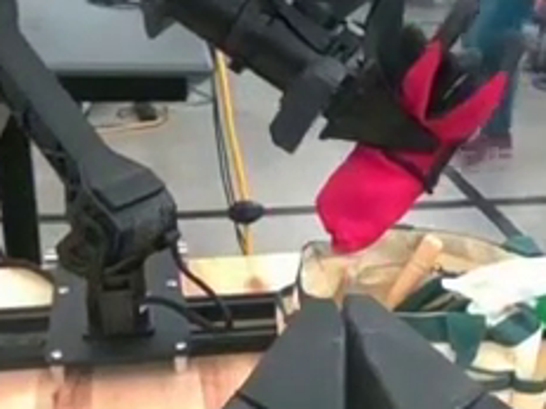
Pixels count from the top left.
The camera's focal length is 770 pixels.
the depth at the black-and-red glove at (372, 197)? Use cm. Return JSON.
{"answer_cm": 52.8}
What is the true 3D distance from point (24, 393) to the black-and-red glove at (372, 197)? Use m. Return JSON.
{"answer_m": 0.341}
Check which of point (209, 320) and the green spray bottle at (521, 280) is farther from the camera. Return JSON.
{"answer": "point (209, 320)"}
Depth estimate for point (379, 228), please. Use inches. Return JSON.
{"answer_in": 20.7}
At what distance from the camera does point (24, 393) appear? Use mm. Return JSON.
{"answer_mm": 640}
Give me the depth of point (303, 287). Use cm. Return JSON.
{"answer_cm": 56.4}
